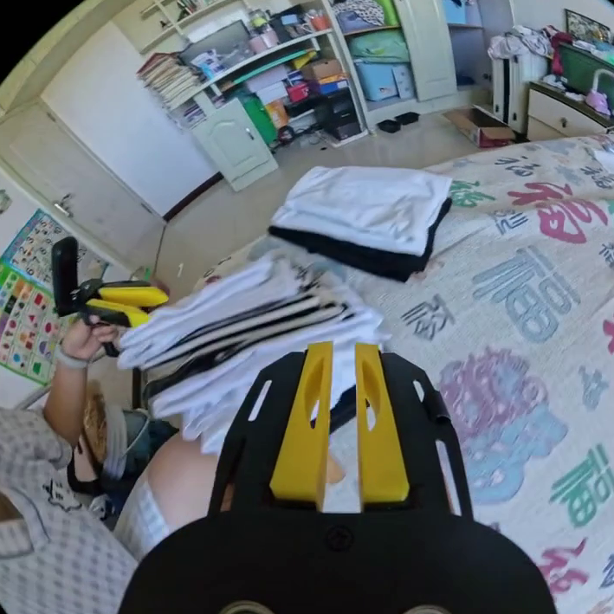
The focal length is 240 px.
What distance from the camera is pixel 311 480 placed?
54mm

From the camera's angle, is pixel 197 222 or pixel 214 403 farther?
pixel 197 222

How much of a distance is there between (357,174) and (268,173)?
58.84 inches

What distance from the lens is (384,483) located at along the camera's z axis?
5.1 cm

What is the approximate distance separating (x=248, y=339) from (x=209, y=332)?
46 millimetres

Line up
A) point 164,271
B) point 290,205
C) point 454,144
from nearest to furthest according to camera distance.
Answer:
point 290,205 < point 454,144 < point 164,271

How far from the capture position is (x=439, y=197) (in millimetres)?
304

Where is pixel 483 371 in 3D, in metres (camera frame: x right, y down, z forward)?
(0.189, 0.064, 0.209)

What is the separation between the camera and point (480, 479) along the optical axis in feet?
0.516

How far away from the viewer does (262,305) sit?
0.851ft

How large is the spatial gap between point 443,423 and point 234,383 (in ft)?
0.725

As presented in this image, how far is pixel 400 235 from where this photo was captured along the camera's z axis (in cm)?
29.5

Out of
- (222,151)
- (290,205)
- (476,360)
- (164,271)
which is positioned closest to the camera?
(476,360)

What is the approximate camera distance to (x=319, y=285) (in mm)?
278

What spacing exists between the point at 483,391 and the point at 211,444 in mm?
312

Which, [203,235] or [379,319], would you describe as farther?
[203,235]

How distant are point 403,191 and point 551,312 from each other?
26.2 cm

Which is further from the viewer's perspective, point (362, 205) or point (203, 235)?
point (203, 235)

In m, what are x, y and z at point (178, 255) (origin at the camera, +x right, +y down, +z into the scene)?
(-0.920, -0.392, 1.640)

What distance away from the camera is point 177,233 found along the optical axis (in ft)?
6.127

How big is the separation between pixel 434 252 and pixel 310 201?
0.657 ft

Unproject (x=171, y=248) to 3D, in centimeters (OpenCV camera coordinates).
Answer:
(-105.5, -48.3, 176.4)

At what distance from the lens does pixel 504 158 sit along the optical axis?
1.189ft
